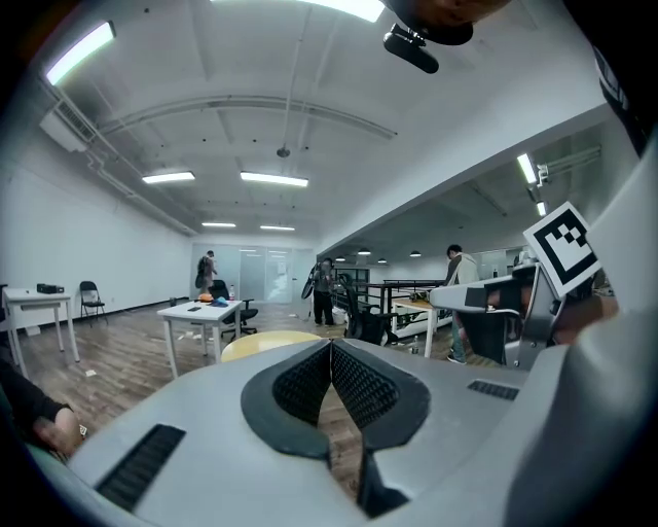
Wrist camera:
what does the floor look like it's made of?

wood or wood-look planks

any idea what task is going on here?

No clear task is visible; the gripper is empty and a few people are standing around the room.

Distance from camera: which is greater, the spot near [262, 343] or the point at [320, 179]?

point at [320, 179]

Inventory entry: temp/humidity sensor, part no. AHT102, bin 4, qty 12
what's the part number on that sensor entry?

The part number is AHT102.

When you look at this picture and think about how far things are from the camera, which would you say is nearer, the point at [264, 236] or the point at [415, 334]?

point at [415, 334]

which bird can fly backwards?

the hummingbird

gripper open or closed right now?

Looks closed or nearly so, tips together

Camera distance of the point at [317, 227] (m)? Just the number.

6.71

